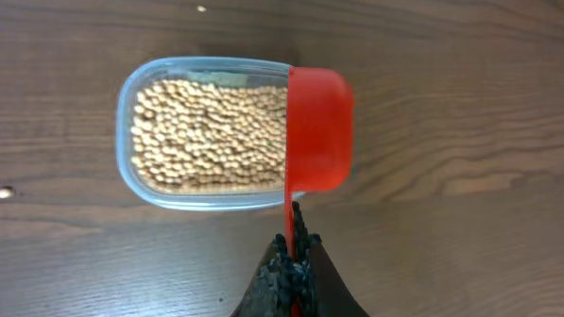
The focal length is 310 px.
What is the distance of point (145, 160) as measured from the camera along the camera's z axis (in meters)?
0.23

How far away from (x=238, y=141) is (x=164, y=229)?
112 mm

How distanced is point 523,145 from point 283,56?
33.4cm

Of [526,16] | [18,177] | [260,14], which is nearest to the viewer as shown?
[18,177]

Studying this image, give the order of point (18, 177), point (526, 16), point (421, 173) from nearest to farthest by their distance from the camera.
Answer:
point (18, 177) < point (421, 173) < point (526, 16)

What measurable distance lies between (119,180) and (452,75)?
0.40 m

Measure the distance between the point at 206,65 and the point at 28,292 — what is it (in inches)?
9.83

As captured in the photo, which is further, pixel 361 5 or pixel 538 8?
pixel 538 8

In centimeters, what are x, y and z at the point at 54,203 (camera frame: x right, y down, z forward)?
(-20.5, 4.0, 27.6)

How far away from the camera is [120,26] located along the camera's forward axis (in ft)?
0.98

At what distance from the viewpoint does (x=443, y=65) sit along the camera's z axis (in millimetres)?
378

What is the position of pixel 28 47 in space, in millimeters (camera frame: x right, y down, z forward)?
(-234, -103, 282)

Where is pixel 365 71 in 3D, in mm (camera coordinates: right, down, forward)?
(97, -102, 354)

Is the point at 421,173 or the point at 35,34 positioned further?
the point at 421,173

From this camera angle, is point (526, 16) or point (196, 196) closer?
point (196, 196)

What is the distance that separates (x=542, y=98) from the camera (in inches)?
16.04

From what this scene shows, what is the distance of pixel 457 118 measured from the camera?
0.38 metres

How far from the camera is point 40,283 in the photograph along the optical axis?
0.883ft

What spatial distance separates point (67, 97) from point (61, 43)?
52 millimetres

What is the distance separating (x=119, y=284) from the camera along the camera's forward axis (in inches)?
11.11

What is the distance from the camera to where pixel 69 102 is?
0.28 meters

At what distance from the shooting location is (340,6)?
1.164ft

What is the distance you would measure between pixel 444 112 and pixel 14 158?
45.2cm
